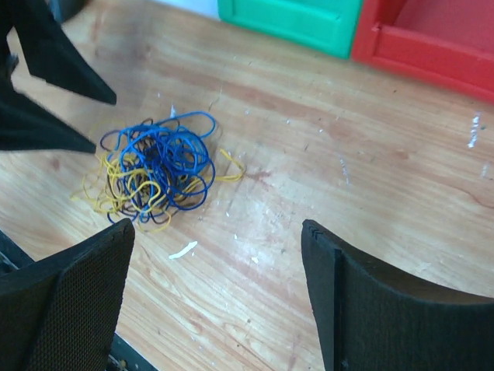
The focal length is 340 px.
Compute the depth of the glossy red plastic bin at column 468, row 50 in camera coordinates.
about 196 mm
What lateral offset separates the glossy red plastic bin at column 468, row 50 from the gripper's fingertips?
146 mm right
